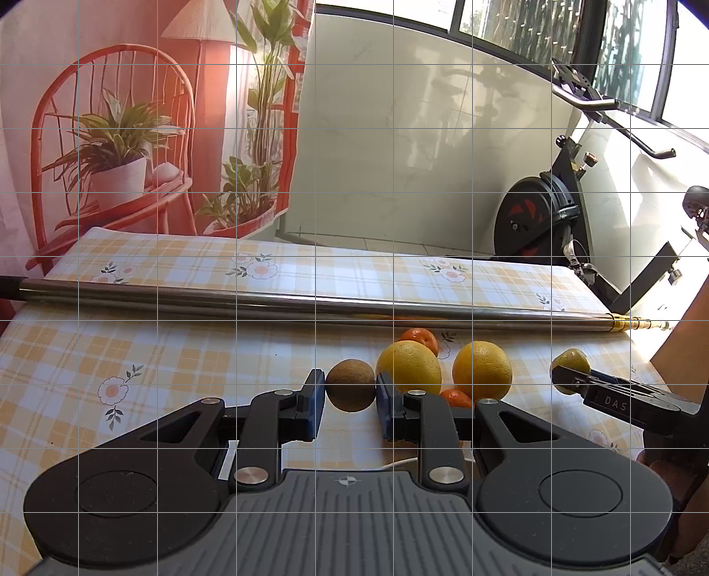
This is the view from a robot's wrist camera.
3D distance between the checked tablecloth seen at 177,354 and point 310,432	0.230 m
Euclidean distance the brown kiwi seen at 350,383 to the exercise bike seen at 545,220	1.195 m
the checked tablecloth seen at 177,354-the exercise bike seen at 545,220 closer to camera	The checked tablecloth
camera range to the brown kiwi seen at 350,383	0.145 m
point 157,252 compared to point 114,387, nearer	Point 114,387
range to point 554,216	0.992 m
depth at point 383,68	1.061 m
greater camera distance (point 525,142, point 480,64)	Point 525,142
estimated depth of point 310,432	0.101 m
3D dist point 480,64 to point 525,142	0.440 m
